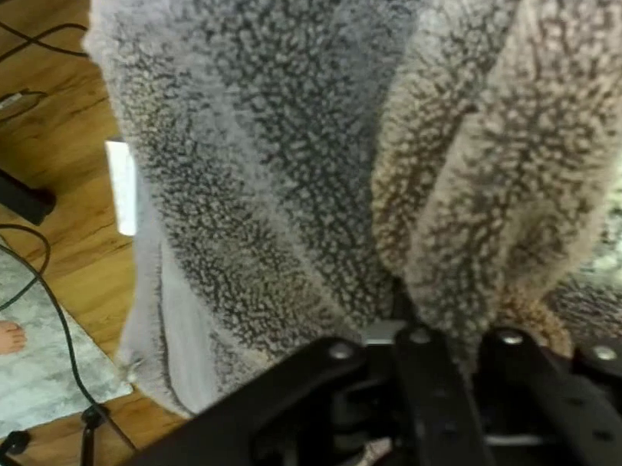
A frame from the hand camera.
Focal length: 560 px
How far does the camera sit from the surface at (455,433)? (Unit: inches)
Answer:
3.4 inches, roughly.
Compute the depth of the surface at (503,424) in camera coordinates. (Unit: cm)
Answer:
Estimated at 11.2 centimetres.
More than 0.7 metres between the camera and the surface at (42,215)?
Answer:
yes
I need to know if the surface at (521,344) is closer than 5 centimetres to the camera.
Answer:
no
